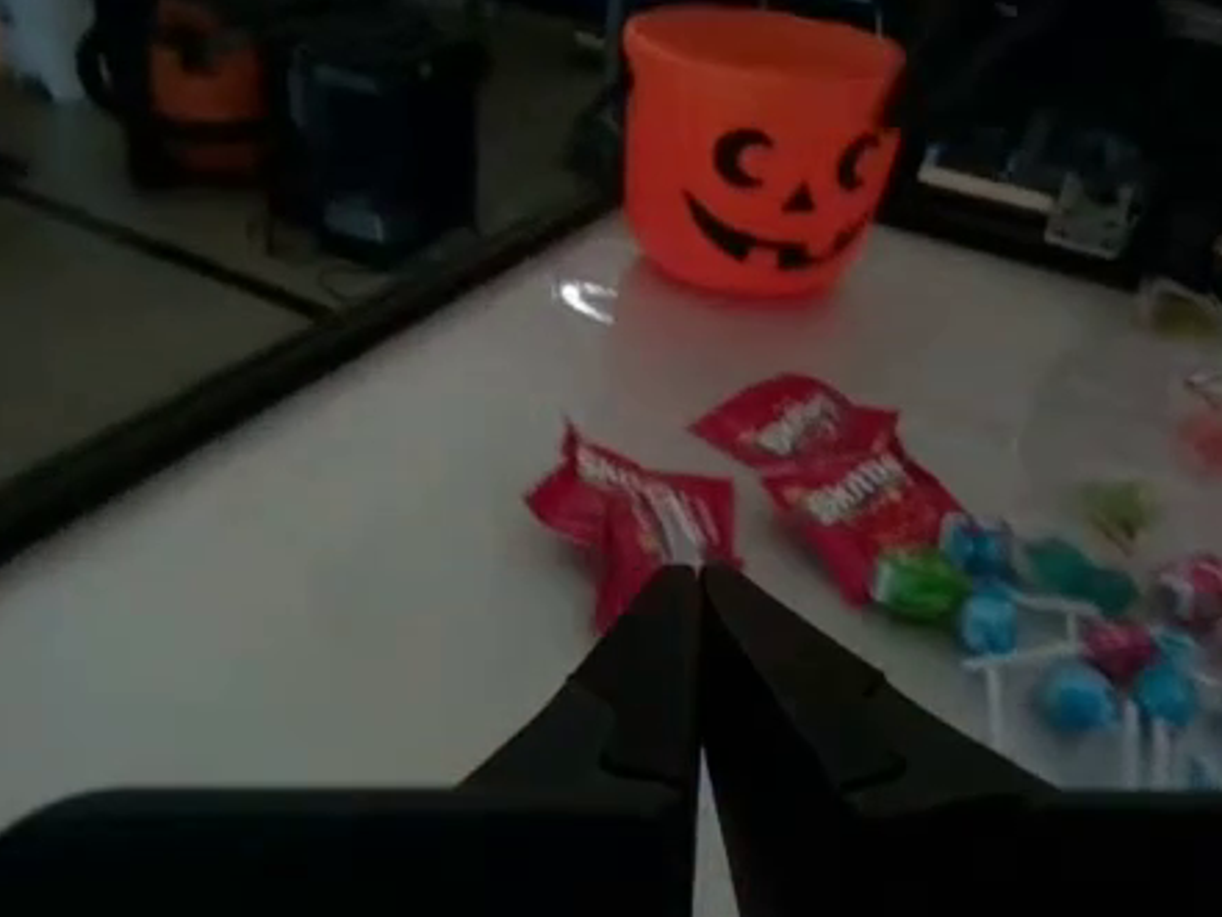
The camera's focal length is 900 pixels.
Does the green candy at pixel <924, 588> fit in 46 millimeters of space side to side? yes
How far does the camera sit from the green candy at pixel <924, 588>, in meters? Maybe 0.325 meters.
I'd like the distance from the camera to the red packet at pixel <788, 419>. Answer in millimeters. 432 millimeters.
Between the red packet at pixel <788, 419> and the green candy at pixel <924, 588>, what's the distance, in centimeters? My estimate is 12.9 centimeters.
